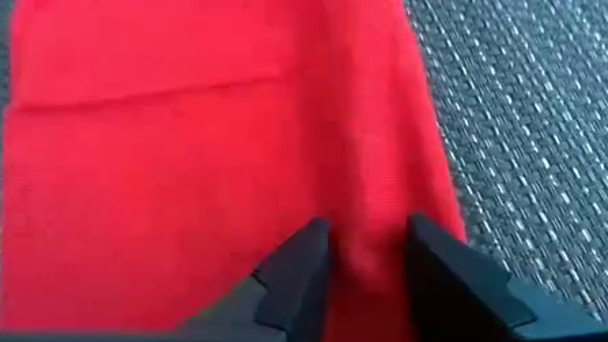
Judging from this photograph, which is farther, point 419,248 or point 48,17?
point 48,17

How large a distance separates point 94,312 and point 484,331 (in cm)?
9.3

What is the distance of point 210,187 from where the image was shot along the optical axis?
0.120 m

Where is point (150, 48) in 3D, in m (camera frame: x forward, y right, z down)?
(0.137, -0.046, -0.037)

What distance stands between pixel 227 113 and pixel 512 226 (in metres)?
0.083

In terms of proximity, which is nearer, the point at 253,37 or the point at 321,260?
the point at 321,260

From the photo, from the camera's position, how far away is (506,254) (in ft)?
0.355

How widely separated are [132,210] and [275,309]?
0.231 ft

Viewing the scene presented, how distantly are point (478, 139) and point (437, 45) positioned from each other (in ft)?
0.112

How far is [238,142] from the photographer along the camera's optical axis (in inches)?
4.88

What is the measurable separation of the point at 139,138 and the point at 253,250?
4.6 centimetres

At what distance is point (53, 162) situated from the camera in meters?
0.127

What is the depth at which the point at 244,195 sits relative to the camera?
118 mm

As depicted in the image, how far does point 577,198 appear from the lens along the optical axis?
0.364 feet

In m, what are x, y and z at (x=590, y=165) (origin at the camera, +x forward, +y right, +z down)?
(0.114, 0.078, -0.001)

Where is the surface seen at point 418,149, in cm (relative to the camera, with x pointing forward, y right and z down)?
(11.5, 3.0, -0.6)

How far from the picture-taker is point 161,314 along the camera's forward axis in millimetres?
110

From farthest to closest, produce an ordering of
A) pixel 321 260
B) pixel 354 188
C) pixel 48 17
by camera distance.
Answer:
1. pixel 48 17
2. pixel 354 188
3. pixel 321 260

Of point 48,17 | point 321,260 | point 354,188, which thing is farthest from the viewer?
point 48,17

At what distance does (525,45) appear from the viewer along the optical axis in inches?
5.09

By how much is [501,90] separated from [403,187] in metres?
0.045

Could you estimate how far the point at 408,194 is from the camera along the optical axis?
0.112m

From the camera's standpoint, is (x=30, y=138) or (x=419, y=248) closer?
(x=419, y=248)
